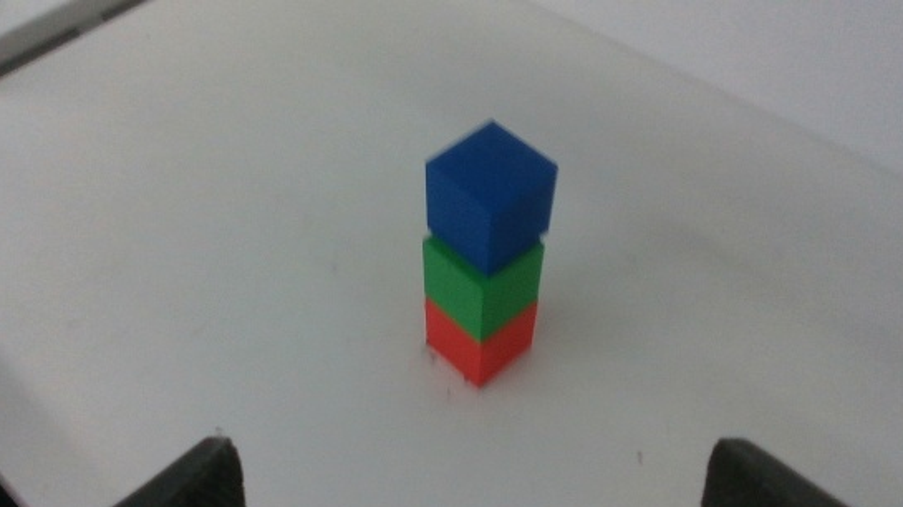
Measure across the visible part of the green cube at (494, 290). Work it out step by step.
Real size ≈ 6.5 cm
Opposite edges: (424, 287), (537, 292)
Size in pixels = √((537 - 424)² + (292 - 287)²) = 113 px
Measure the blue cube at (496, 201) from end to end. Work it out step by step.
Real size ≈ 6.8 cm
Opposite edges: (438, 156), (539, 234)
Size in pixels = √((539 - 438)² + (234 - 156)²) = 128 px
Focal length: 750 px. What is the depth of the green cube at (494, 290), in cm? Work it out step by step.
Distance from the camera = focal length × real size / size in pixels = 750 × 6.5 / 113 = 43.1 cm
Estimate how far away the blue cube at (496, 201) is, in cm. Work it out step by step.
Distance from the camera = focal length × real size / size in pixels = 750 × 6.8 / 128 = 39.8 cm
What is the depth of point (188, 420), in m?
0.464
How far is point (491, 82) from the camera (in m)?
0.650
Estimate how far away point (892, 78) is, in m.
0.533
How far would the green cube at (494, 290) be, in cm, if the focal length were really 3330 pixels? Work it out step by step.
Distance from the camera = focal length × real size / size in pixels = 3330 × 6.5 / 113 = 191.5 cm
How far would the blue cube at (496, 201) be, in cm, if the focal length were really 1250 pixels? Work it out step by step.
Distance from the camera = focal length × real size / size in pixels = 1250 × 6.8 / 128 = 66.4 cm
